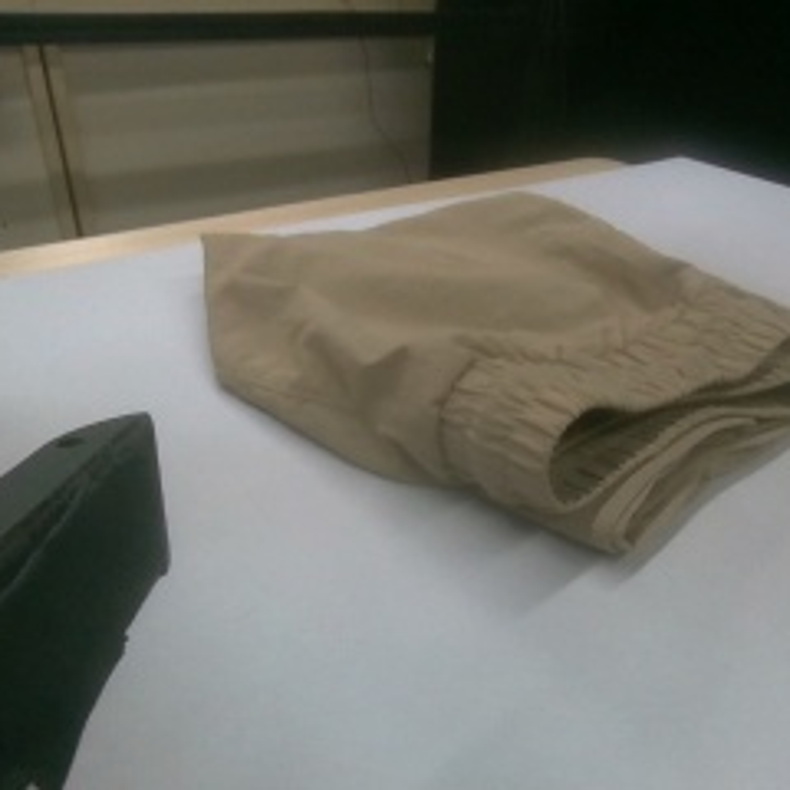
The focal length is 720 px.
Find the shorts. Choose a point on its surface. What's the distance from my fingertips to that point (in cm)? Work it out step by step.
Where the fingertips would meet: pixel (483, 443), depth ≈ 11.4 cm
Shorts: pixel (515, 347), depth ≈ 26.6 cm
Ahead = object depth − fingertip depth = 26.6 − 11.4 = 15.2 cm
Right of the fingertips ≈ 2.5 cm
Down from the fingertips ≈ -2.5 cm
Total distance = √(ahead² + right² + down²) = √(15.2² + 2.5² + (-2.5)²) = 15.6 cm
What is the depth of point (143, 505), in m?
0.087
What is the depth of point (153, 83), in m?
1.413
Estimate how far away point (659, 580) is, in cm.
22.1
